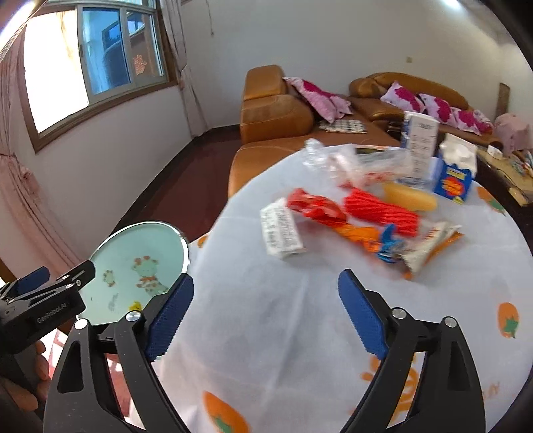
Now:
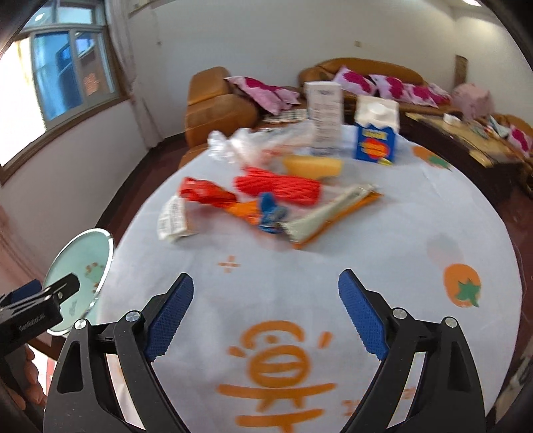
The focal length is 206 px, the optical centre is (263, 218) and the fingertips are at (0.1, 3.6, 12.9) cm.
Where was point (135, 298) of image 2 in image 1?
[244, 319]
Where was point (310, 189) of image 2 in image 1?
[414, 221]
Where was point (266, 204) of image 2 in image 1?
[386, 233]
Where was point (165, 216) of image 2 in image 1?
[272, 227]
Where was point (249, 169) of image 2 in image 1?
[352, 188]
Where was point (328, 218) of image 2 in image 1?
[430, 253]
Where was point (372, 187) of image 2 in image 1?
[457, 226]
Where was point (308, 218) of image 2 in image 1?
[420, 252]
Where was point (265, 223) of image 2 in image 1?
[384, 253]
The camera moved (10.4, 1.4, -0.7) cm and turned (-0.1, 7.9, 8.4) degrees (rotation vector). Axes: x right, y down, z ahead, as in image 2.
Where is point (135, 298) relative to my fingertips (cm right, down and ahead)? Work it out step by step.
In image 1: (244, 319)
Lens distortion: too large to triangulate
Depth ≈ 17.0 cm
Right of the camera ≈ -13.1 cm
Down from the camera ≈ 8.2 cm
From the fingertips = (right, down, depth) - fingertips = (-13.1, 8.2, 17.0) - (0.1, 3.6, 12.9) = (-13.2, 4.6, 4.1) cm
Would closing now pinch that exact spot? no
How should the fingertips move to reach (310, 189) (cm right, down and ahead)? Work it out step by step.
In image 1: (414, 221)
Lens distortion: too large to triangulate
Depth ≈ 24.2 cm
Right of the camera ≈ 5.7 cm
Down from the camera ≈ -3.6 cm
From the fingertips = (right, down, depth) - fingertips = (5.7, -3.6, 24.2) - (0.1, 3.6, 12.9) = (5.6, -7.2, 11.3) cm
Would closing now pinch that exact spot? no
